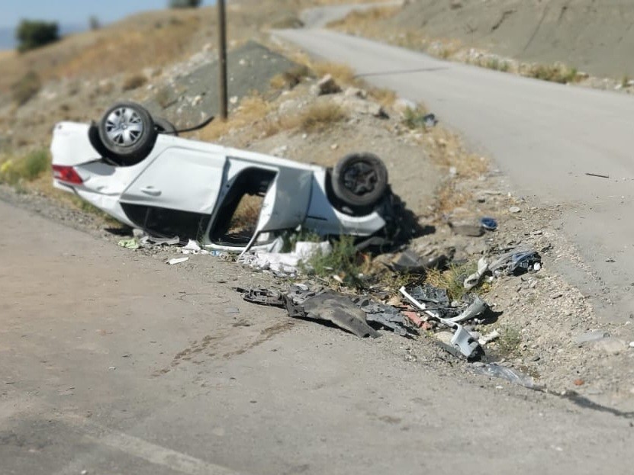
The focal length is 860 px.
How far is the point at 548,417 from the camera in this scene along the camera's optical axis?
5.24 metres

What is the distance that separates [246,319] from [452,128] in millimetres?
8476

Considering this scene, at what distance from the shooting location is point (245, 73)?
20179 millimetres

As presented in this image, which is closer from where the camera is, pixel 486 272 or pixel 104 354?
pixel 104 354

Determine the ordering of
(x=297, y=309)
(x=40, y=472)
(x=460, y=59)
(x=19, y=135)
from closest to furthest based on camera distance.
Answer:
(x=40, y=472), (x=297, y=309), (x=460, y=59), (x=19, y=135)

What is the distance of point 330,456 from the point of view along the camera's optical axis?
4657 mm

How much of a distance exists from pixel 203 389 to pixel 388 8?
2938 cm

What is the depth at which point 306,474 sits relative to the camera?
4.43 meters

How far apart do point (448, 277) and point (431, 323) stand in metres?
1.23

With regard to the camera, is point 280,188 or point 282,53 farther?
point 282,53

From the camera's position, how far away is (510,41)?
57.8 ft

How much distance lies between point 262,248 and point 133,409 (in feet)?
14.3

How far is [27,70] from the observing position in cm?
4944

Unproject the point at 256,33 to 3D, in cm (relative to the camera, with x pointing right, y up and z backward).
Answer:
(-215, 726, -3068)

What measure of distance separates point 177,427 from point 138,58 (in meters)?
27.4

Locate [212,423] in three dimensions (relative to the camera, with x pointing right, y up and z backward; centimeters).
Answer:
(-62, -110, -507)

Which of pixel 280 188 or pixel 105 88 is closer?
pixel 280 188

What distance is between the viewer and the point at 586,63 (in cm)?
1756

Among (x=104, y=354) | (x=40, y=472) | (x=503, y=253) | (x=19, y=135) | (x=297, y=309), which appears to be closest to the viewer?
(x=40, y=472)

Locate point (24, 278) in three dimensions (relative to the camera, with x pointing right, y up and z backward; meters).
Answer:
(-2.82, -0.40, -8.31)

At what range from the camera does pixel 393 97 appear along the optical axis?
56.4 ft

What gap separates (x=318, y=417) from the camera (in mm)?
5199

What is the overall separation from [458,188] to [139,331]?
20.0 feet
